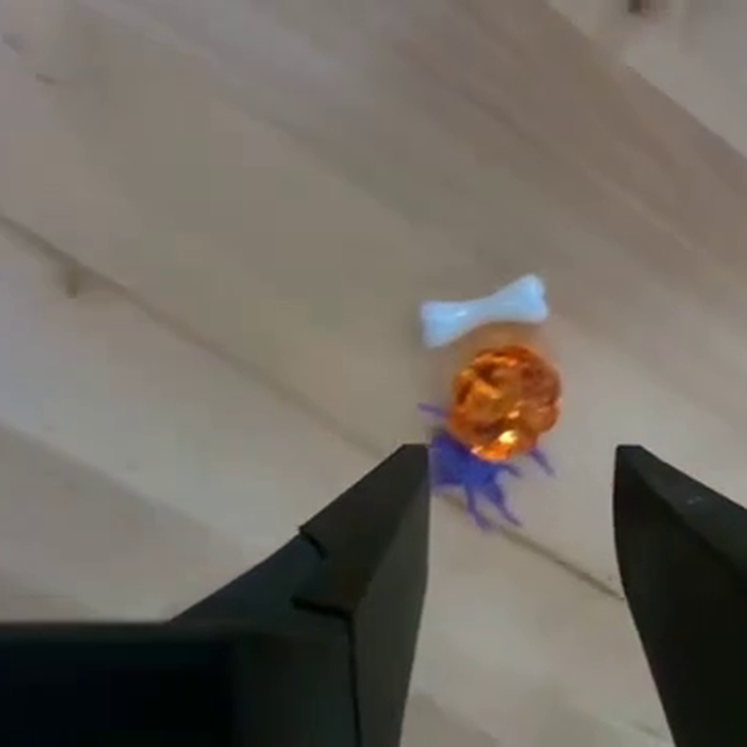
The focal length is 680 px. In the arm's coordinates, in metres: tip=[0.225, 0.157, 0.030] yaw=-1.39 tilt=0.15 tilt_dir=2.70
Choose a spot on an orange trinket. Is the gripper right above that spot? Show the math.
Orange trinket: pixel (503, 399)
Going straight down, the gripper lands at: (534, 400)
Error right in the picture ≈ -0.006 m
Error up in the picture ≈ 0.000 m
Picture right, in the arm's axes = (cos(yaw), sin(yaw)) = (cos(-1.39), sin(-1.39)) = (0.180, -0.984)
Picture up, in the arm's axes = (-sin(yaw), cos(yaw)) = (0.984, 0.180)
Move = error right × picture right + error up × picture up = -0.006 × (0.180, -0.984) + 0.000 × (0.984, 0.180) = (-0.001, 0.006) m
Goal = tip + move = (0.225, 0.157) + (-0.001, 0.006) = (0.224, 0.163) m
Length of the move = √((-0.001)² + 0.006²) = 0.006 m
Lined up (within 0.02 m)? 0.006 < 0.02, so yes
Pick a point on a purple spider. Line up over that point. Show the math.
Purple spider: pixel (476, 476)
Going straight down, the gripper lands at: (534, 400)
Error right in the picture ≈ -0.012 m
Error up in the picture ≈ -0.023 m
Picture right, in the arm's axes = (cos(yaw), sin(yaw)) = (cos(-1.39), sin(-1.39)) = (0.180, -0.984)
Picture up, in the arm's axes = (-sin(yaw), cos(yaw)) = (0.984, 0.180)
Move = error right × picture right + error up × picture up = -0.012 × (0.180, -0.984) + (-0.023) × (0.984, 0.180) = (-0.025, 0.008) m
Goal = tip + move = (0.225, 0.157) + (-0.025, 0.008) = (0.200, 0.165) m
Length of the move = √((-0.025)² + 0.008²) = 0.026 m
Lined up before the move (within 0.02 m)? 0.026 ≥ 0.02, so no
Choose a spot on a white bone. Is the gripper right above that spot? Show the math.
White bone: pixel (484, 312)
Going straight down, the gripper lands at: (534, 400)
Error right in the picture ≈ -0.010 m
Error up in the picture ≈ 0.015 m
Picture right, in the arm's axes = (cos(yaw), sin(yaw)) = (cos(-1.39), sin(-1.39)) = (0.180, -0.984)
Picture up, in the arm's axes = (-sin(yaw), cos(yaw)) = (0.984, 0.180)
Move = error right × picture right + error up × picture up = -0.010 × (0.180, -0.984) + 0.015 × (0.984, 0.180) = (0.013, 0.013) m
Goal = tip + move = (0.225, 0.157) + (0.013, 0.013) = (0.238, 0.170) m
Length of the move = √(0.013² + 0.013²) = 0.018 m
Lined up (within 0.02 m)? 0.018 < 0.02, so yes
